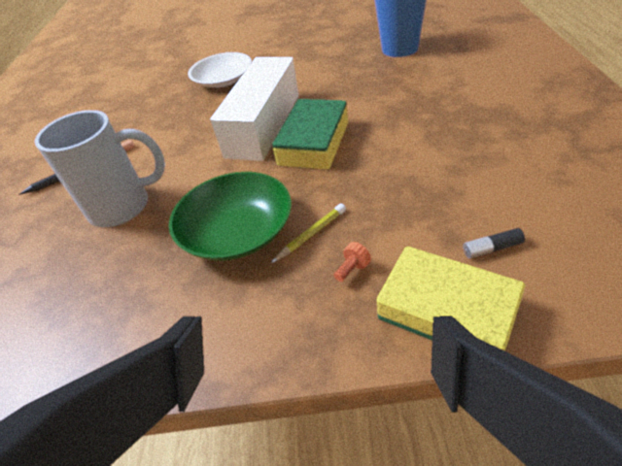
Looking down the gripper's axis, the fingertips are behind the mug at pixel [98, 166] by 278 mm.
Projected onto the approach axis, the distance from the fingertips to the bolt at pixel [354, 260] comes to 219 mm.
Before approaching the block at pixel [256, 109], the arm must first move 69 mm to the left and 122 mm up.
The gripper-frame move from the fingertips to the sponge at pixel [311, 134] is 6 mm to the left, 93 mm up and 352 mm forward.
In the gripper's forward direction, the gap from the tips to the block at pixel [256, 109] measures 364 mm.
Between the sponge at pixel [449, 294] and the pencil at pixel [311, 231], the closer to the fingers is the sponge.
